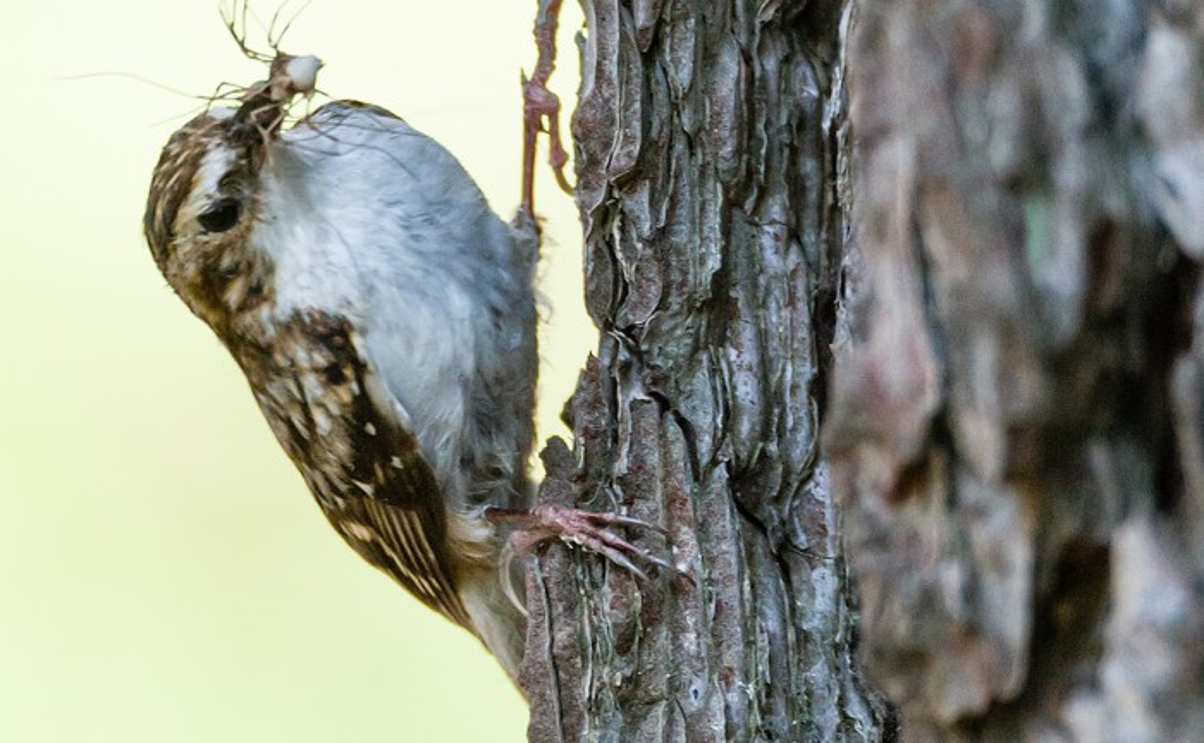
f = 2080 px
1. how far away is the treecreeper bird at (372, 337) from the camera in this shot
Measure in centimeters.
28.1 cm.
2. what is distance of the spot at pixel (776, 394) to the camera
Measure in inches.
9.8 in.
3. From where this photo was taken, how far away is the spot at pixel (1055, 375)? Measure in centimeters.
17.5 cm.
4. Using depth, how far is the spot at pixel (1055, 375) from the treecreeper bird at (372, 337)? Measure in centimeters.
12.7 cm.
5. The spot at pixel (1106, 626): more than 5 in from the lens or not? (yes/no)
Yes.
